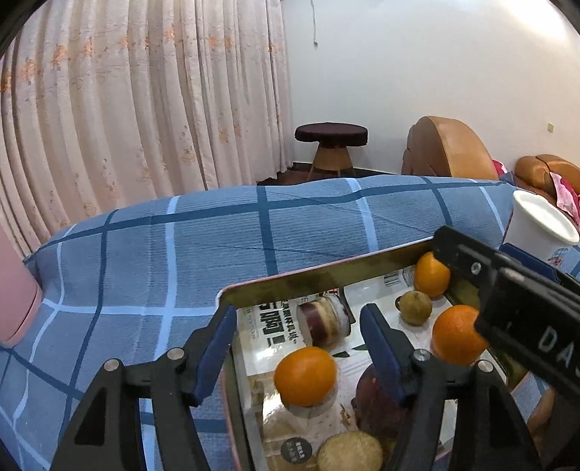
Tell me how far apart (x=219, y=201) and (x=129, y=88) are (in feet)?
3.367

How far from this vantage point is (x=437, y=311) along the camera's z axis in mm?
171

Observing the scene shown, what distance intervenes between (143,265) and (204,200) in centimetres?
10.1

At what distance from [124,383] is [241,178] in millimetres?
1837

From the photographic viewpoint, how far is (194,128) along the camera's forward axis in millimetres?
1189

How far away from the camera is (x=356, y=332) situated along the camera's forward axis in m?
0.168

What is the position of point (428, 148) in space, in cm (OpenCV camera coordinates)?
(79.3, -51.6, 112.6)

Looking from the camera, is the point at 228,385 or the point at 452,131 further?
the point at 452,131

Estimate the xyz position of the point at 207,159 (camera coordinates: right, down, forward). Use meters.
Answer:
(-0.509, -0.471, 1.349)

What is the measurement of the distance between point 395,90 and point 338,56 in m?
0.639

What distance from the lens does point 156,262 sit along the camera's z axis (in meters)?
0.223

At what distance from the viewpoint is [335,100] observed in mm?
2041

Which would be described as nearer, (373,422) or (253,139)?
(373,422)

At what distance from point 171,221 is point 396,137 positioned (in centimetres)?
235.6

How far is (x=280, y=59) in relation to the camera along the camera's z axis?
1.758 metres

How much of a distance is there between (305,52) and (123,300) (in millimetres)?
2505

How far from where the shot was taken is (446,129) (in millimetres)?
948

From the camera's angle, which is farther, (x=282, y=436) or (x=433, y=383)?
(x=282, y=436)

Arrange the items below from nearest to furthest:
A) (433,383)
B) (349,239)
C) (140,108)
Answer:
(433,383), (349,239), (140,108)

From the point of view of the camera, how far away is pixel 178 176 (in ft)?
3.965

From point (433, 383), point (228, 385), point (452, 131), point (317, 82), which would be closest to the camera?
point (433, 383)

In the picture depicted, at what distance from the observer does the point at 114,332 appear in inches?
6.69

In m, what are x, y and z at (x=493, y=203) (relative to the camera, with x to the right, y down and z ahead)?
(0.291, -0.051, 0.243)
